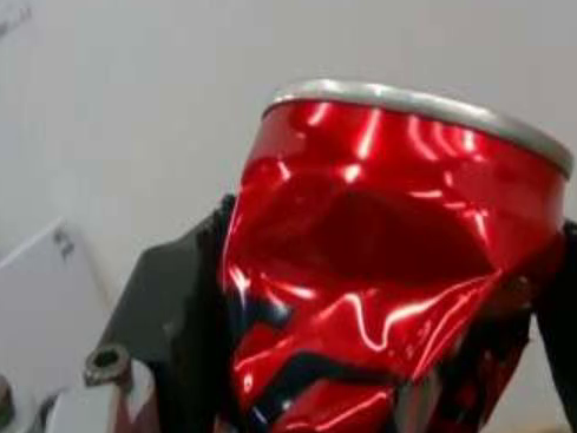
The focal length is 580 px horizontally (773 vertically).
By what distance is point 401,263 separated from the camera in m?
0.10

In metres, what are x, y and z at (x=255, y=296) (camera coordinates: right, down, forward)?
(-0.005, 0.011, 0.101)

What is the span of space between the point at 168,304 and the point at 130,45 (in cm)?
73.4

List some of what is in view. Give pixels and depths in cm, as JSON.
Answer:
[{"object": "can", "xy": [364, 326], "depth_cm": 9.4}]

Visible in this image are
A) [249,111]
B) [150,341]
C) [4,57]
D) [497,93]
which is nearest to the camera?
[150,341]

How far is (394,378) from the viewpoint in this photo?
90mm

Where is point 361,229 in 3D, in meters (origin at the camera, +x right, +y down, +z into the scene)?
(0.013, 0.002, 0.097)

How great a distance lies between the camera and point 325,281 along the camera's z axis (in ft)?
0.32

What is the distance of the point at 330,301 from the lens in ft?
0.32

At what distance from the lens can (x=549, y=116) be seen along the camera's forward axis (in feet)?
1.68

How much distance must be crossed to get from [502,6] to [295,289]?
471 millimetres

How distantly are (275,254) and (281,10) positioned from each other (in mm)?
565

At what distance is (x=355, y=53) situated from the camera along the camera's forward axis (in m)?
0.60

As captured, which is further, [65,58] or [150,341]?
[65,58]

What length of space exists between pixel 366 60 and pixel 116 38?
374 mm

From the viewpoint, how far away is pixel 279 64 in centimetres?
66.5

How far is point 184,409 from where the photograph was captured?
0.09 meters

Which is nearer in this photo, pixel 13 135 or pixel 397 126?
pixel 397 126
